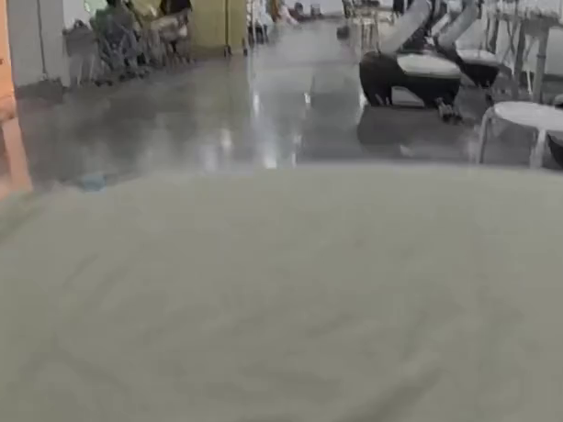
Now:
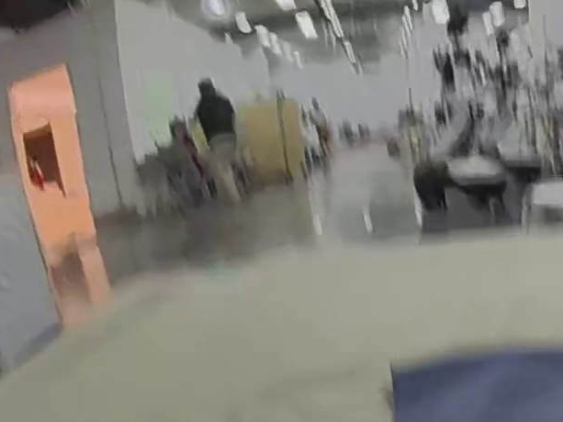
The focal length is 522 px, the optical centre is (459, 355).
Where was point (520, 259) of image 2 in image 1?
[496, 214]
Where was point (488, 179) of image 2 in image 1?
[440, 77]
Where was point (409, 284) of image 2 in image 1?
[331, 237]
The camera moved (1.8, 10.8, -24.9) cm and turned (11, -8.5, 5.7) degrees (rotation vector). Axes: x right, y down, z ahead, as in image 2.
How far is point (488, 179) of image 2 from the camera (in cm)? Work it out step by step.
Same point in image 1: (440, 77)
Lens distortion: too large to triangulate
Depth by eye ≈ 383.4 cm
